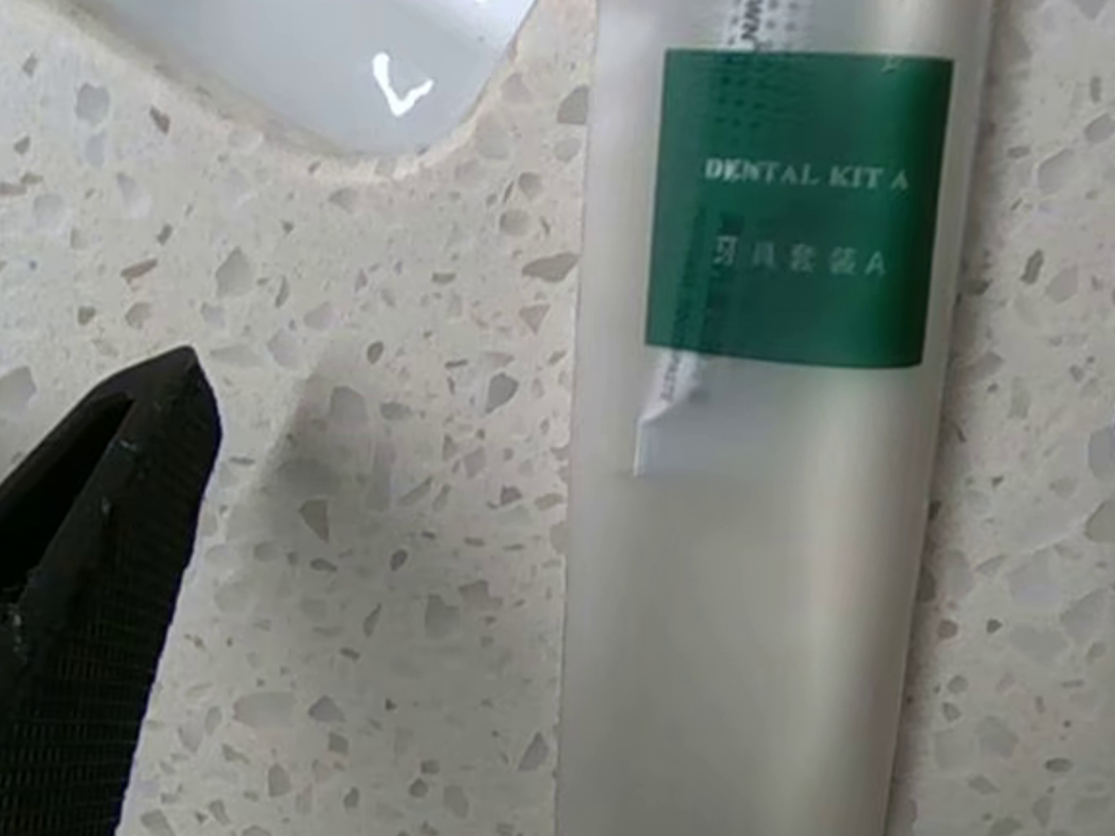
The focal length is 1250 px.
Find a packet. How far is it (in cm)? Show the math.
Location: (759, 625)
Endpoints: (573, 420), (939, 434)
Size in pixels = √((939 - 573)² + (434 - 420)²) = 366 px
Actual size ≈ 3.7 cm
Distance = focal length · actual size / size in pixels = 1250 · 3.7 / 366 = 12.6 cm
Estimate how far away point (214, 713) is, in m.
0.148
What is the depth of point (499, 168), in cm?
12.9
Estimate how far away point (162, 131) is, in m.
0.132
